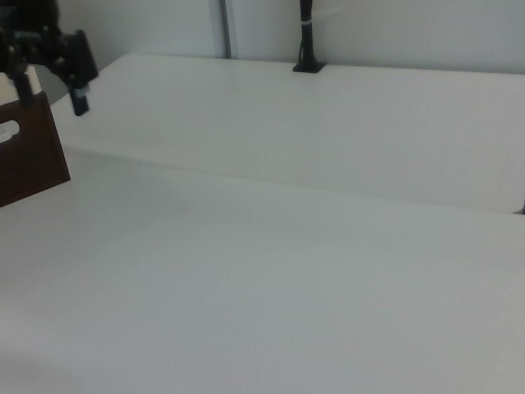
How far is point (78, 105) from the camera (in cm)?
84.6
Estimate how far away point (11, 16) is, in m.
0.78
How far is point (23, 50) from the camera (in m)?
0.83
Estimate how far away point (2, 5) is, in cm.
77.7
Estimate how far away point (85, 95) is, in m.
0.84
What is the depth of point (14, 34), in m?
0.83
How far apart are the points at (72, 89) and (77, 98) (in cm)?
1.3
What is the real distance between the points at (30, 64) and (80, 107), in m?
0.08
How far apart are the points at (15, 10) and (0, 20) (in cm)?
2.9
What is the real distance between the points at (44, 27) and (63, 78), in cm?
6.3
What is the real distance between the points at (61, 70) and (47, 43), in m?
0.03
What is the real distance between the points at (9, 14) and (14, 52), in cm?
6.8
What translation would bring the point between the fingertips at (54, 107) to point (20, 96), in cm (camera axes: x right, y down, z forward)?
-4.5, -1.6, 0.6
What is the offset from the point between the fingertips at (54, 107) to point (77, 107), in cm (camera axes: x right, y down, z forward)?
3.6, 0.5, -3.5
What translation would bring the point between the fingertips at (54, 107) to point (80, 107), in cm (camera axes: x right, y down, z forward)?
4.0, 0.5, -3.6
